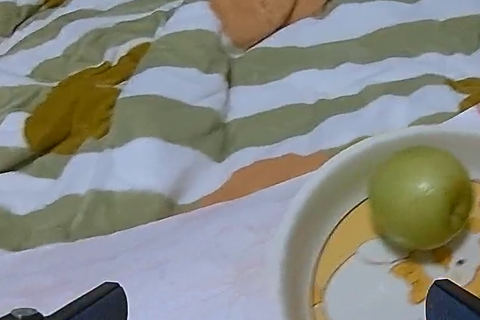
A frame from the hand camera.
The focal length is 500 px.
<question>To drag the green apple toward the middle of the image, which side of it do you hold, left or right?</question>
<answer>left</answer>
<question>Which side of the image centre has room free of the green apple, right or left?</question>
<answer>left</answer>
